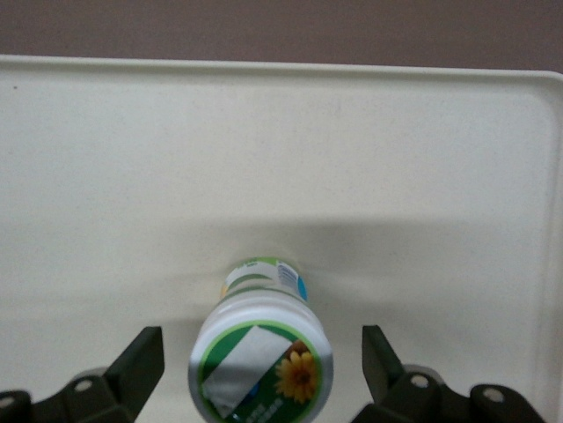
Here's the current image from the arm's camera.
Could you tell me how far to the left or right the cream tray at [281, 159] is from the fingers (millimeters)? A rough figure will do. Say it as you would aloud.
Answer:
seven millimetres right
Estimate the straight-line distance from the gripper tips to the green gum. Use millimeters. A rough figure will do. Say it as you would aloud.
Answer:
twenty-eight millimetres
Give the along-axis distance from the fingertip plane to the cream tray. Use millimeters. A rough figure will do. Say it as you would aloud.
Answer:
fifty-four millimetres
